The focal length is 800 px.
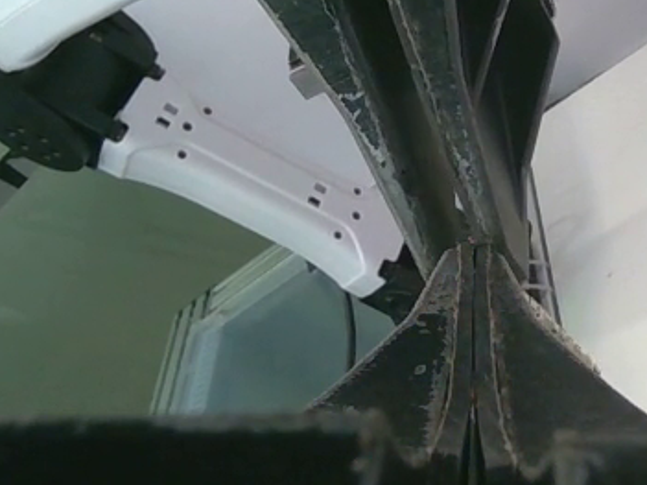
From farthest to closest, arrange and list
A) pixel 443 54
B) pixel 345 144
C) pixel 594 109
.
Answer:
pixel 345 144, pixel 594 109, pixel 443 54

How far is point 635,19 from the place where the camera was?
2.455ft

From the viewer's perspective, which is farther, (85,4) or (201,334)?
(201,334)

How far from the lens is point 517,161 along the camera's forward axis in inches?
6.87

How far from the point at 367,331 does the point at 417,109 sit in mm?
637

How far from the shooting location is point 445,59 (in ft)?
0.496

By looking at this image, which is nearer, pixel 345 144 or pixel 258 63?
pixel 258 63

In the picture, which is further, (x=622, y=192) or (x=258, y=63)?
(x=258, y=63)

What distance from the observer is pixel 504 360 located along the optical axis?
0.093 m

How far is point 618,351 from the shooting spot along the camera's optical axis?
0.545 meters

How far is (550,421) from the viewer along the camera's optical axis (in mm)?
74

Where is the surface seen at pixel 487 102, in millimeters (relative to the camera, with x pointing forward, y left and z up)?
(167, -35, 30)

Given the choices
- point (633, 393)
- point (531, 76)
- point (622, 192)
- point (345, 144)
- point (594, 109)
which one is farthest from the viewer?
point (345, 144)

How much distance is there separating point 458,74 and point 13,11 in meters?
0.318

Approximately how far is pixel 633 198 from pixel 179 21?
0.467 metres

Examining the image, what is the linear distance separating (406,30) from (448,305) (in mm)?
65

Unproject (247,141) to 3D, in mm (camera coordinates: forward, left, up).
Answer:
(535, 47, 67)

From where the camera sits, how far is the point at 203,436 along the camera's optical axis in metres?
0.035

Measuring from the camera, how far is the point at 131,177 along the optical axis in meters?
0.515

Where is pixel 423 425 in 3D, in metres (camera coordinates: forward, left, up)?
(0.075, -0.009, -0.017)

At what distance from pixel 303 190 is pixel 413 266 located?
8.9 cm

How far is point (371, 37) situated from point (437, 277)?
0.057 meters

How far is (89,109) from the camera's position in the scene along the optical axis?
491 mm
